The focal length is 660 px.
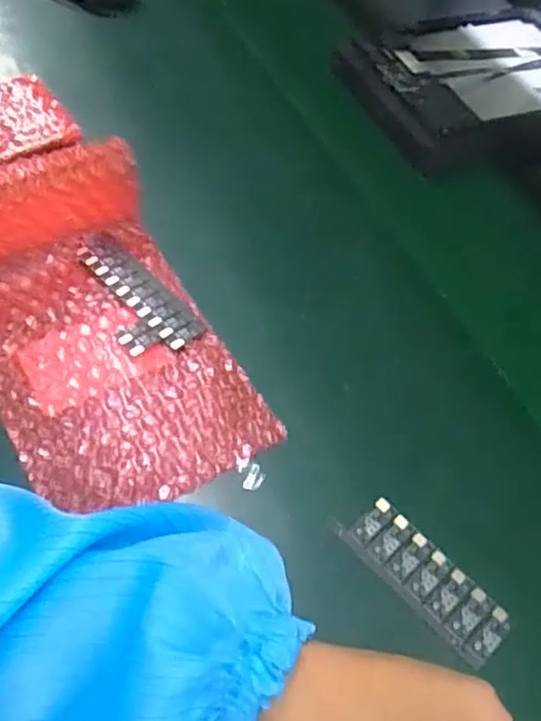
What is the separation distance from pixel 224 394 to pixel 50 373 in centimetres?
9.3

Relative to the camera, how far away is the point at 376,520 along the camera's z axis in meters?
0.32

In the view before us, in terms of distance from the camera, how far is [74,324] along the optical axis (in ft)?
1.25

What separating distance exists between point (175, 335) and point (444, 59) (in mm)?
339

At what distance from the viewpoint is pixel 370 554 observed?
308 mm

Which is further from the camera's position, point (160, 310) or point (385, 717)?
point (160, 310)

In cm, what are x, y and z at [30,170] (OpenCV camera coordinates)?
(-12.9, -10.3, 37.4)

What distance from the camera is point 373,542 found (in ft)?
1.02

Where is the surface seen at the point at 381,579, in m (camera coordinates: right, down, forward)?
(0.051, 0.101, 0.302)

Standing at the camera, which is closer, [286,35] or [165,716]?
[165,716]

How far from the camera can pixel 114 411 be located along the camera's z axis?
354mm

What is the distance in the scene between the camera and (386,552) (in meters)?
0.31

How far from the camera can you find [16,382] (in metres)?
0.36

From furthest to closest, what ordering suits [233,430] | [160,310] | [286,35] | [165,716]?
[286,35] > [160,310] > [233,430] > [165,716]

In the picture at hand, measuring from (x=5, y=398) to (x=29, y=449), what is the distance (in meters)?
0.03

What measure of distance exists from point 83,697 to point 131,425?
154mm

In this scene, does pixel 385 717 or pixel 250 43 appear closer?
pixel 385 717

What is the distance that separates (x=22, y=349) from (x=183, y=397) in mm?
92

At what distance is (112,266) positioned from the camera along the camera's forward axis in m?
0.40

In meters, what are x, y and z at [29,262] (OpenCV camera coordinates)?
(-0.140, -0.057, 0.401)

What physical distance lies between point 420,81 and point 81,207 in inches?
11.47

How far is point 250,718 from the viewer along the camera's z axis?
0.669 ft

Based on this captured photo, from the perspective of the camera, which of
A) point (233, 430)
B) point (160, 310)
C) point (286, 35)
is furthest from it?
point (286, 35)
